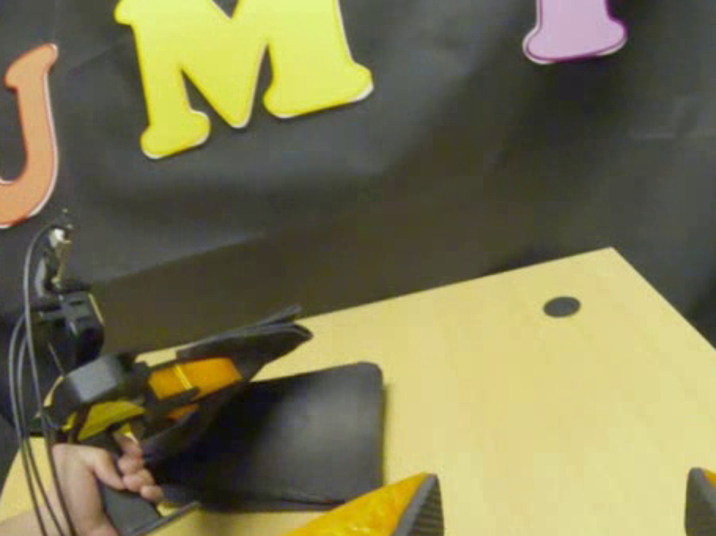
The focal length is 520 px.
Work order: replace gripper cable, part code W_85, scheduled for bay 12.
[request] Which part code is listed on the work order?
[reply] The part code listed is W_85.
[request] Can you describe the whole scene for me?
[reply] A light wood-coloured table stands in front of a black backdrop decorated with large colourful letters. On the left, a hand holds a black and orange gripper-like device with cables, near a dark, flat item lying on the table. Parts of orange and black gripper fingers show along the bottom edge.
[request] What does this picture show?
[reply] It shows a person's hand operating a black and orange handheld device over a pale table, with big letters on a black backdrop behind it.
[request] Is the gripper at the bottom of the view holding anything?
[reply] No, nothing visible.
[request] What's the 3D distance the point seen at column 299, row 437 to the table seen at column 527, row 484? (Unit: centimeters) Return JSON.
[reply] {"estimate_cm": 25.4}
